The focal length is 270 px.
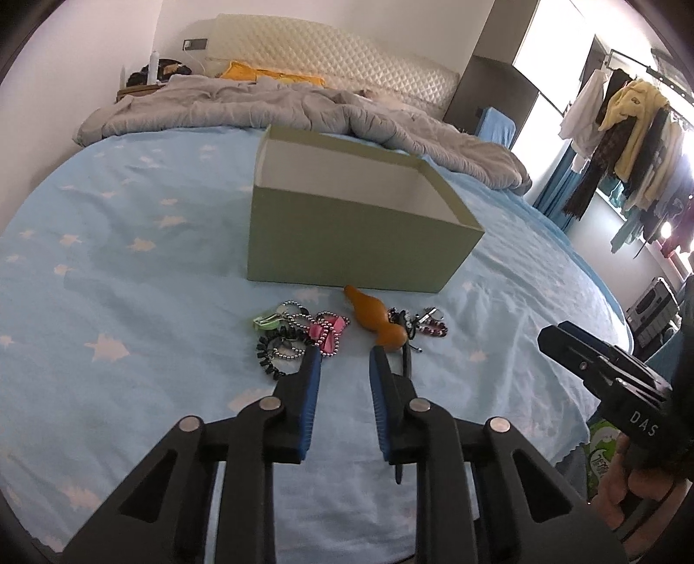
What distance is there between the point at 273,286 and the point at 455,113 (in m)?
2.07

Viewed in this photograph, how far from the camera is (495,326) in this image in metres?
0.32

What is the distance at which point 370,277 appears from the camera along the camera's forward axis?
282 millimetres

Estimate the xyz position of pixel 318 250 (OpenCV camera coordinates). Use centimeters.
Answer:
(-2.4, -3.2, 24.1)

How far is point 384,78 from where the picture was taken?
1351 mm

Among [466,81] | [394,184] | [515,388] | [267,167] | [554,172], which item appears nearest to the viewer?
[515,388]

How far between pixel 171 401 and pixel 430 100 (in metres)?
2.10

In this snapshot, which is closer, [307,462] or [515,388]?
[307,462]

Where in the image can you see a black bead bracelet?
(271, 353)

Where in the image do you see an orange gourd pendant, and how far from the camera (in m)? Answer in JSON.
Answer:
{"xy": [374, 318], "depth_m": 0.244}

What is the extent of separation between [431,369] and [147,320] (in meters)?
0.27

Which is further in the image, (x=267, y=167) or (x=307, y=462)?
(x=267, y=167)

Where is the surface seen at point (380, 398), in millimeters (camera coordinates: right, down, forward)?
(12, 37, 82)

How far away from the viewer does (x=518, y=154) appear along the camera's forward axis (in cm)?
151.4

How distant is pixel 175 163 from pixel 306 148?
0.859 ft

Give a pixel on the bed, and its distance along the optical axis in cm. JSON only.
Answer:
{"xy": [129, 269], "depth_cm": 21.3}

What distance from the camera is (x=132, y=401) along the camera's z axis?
0.451ft

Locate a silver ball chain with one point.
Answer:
(299, 323)

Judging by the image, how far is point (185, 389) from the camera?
0.16m

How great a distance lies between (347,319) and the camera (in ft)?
0.80

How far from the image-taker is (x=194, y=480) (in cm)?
4.2

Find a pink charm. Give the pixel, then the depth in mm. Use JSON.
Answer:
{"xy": [329, 330], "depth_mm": 223}

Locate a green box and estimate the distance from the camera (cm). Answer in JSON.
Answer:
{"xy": [355, 256], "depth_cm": 25.3}
